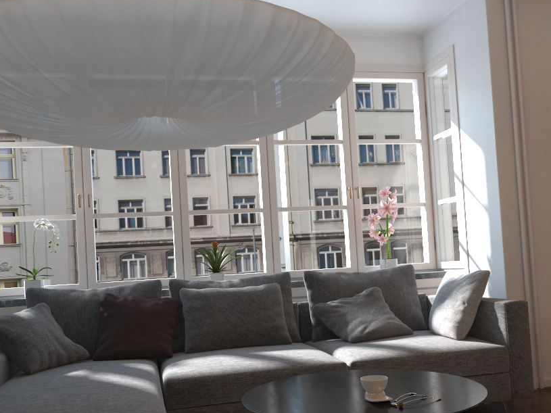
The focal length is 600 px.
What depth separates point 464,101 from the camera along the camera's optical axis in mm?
4472

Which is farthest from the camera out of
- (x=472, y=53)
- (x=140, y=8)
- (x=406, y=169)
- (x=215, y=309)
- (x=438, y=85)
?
(x=406, y=169)

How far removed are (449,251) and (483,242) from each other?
87.4 feet

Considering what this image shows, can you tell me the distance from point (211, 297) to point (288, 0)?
2.15 m

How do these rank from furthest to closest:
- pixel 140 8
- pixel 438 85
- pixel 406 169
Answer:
pixel 406 169, pixel 438 85, pixel 140 8

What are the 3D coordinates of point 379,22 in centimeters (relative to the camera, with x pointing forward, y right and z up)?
(478, 82, 144)

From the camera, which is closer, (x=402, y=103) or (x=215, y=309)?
(x=215, y=309)

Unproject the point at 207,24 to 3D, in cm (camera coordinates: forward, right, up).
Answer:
(158, -18, 47)

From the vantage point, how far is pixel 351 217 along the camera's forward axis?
4.80 meters

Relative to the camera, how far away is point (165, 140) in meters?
2.39

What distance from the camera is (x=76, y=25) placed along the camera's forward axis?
5.04ft

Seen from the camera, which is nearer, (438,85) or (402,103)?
(438,85)

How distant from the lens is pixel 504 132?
4.10m

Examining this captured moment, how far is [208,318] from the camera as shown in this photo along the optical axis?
3638 millimetres

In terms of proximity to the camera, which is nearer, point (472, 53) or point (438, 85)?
point (472, 53)

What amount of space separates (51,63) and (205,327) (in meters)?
2.26

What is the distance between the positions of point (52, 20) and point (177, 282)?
2551 mm

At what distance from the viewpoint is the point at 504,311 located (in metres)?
3.35

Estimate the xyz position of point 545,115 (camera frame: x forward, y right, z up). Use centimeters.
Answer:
(419, 188, 64)

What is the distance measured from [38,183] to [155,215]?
58.6m

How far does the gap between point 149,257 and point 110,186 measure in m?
8.04

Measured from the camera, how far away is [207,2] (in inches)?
61.2

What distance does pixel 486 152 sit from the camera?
4.19 metres
